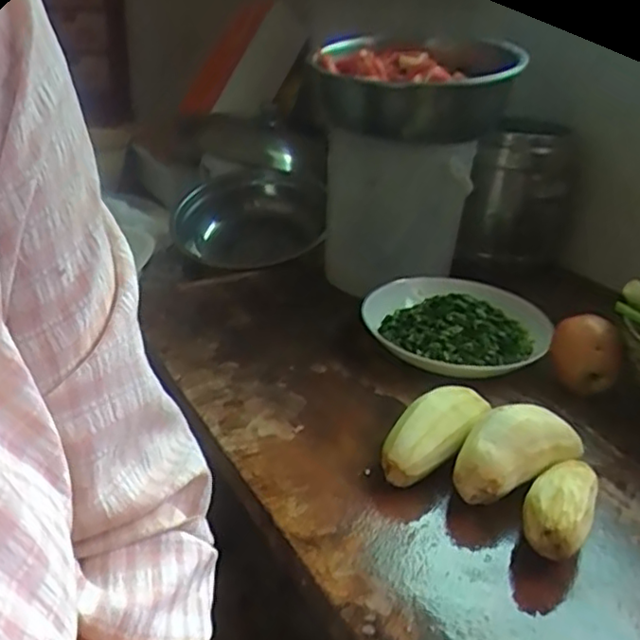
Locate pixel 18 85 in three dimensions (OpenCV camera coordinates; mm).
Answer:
(-100, -78, 218)

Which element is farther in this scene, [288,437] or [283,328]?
[283,328]

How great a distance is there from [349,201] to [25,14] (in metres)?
0.67

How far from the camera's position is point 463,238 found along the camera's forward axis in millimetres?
1013

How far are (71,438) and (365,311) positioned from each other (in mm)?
508

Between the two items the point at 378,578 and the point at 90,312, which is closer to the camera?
the point at 90,312

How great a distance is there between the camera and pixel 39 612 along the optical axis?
204mm

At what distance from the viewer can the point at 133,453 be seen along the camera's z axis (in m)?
0.29

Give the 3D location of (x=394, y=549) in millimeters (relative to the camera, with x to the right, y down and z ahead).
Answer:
(53, 163, 465)

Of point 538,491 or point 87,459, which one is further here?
point 538,491

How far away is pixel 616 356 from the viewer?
0.63m

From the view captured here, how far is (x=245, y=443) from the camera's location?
0.56m

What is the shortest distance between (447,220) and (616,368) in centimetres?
31.9

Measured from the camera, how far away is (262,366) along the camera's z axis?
0.69 m

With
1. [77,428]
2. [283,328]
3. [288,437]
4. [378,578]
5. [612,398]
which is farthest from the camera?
[283,328]

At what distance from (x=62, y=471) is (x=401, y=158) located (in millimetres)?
731

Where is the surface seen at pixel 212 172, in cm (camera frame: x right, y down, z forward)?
(-20.6, -28.2, 125.5)

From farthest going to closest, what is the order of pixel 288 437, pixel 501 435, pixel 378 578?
pixel 288 437
pixel 501 435
pixel 378 578

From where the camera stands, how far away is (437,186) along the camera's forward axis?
861 millimetres

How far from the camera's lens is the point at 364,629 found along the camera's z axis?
0.41 meters

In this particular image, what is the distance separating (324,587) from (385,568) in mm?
46

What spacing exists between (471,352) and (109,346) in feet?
1.56

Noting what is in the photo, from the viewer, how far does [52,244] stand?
9.63 inches
